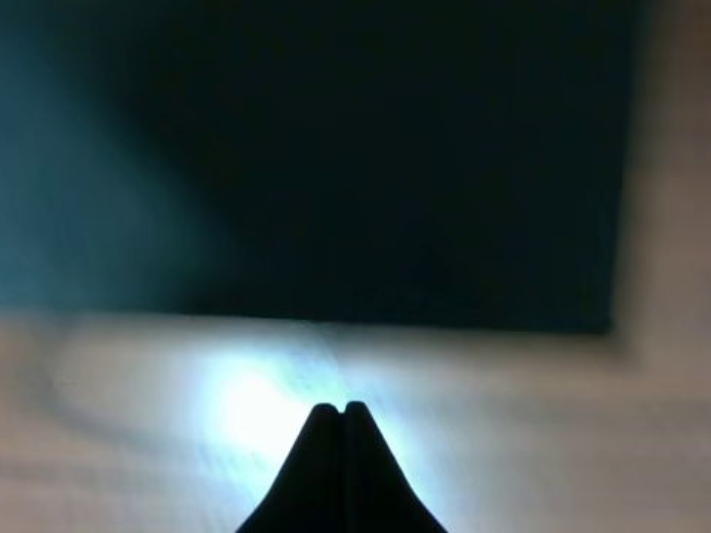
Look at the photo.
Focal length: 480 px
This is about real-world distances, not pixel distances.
Kindly provide the distance between pixel (x=483, y=339) and pixel (x=529, y=376). Use a full sentence.
Answer:
A straight line from pixel (x=483, y=339) to pixel (x=529, y=376) would be 1.9 centimeters long.
Now find how far pixel (x=129, y=308) is from pixel (x=51, y=404). Use a full sentence.
Answer:
Between pixel (x=51, y=404) and pixel (x=129, y=308), the distance is 4.6 centimeters.
i need the depth for pixel (x=129, y=308)
Use a full sentence.
Answer:
The distance from the camera to pixel (x=129, y=308) is 15.6 centimeters.
